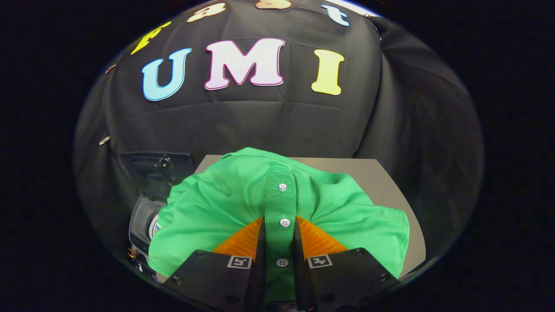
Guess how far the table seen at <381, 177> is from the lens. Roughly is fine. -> Somewhere near 25 centimetres.
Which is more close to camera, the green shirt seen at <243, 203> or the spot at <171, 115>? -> The green shirt seen at <243, 203> is closer.
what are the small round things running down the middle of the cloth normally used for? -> they're buttons, used to fasten the front of a garment closed.
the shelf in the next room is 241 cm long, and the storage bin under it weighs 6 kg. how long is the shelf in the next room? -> the shelf in the next room is 241 cm long.
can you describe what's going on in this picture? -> a gripper with two dark jaws and orange inserts is reaching over a green button-up shirt laid on a greyish table. behind it hangs a dark cloth backdrop with colorful letters reading "fast umi". the view is a round fisheye with black around the edges.
